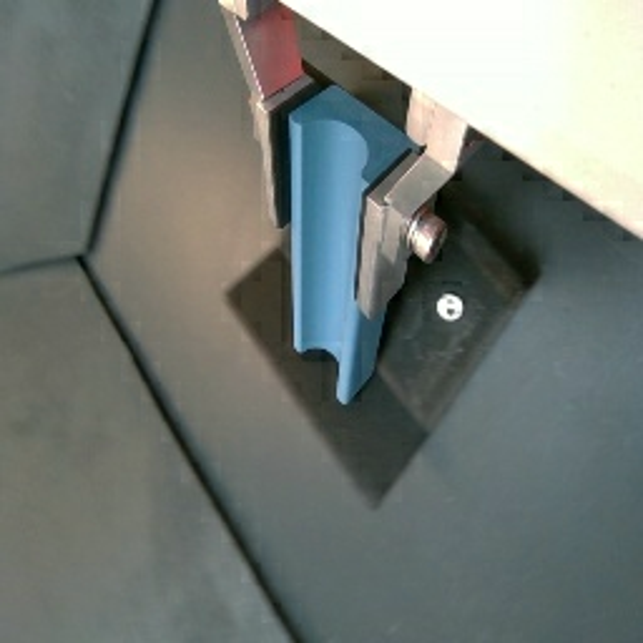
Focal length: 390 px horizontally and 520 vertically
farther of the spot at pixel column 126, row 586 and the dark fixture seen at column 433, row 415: spot at pixel column 126, row 586
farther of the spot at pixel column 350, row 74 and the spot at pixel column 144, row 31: spot at pixel column 144, row 31
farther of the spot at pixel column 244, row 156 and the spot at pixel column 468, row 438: spot at pixel column 244, row 156
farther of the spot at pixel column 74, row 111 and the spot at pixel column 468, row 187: spot at pixel column 74, row 111
